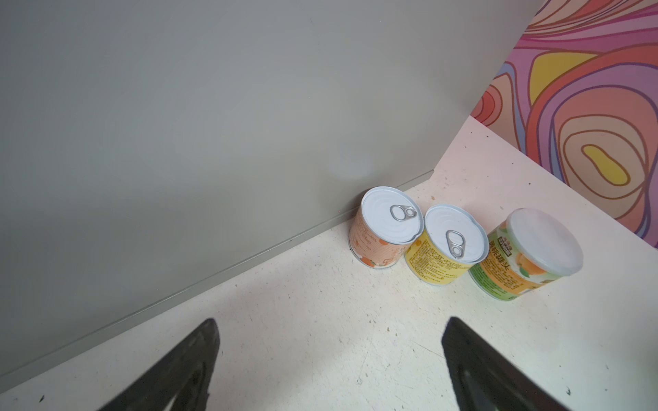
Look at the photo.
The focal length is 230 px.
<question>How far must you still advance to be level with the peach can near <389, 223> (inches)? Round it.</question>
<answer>6 inches.</answer>
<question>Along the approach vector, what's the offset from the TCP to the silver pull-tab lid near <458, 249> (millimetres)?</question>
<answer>142 millimetres.</answer>
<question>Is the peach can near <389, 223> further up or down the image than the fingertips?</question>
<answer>Up.</answer>
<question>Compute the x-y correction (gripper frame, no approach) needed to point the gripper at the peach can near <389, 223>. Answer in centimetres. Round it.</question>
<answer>7 centimetres right, 5 centimetres down.</answer>
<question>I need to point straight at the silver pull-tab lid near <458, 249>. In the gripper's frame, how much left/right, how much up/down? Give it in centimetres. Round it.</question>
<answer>14 centimetres right, 7 centimetres down.</answer>
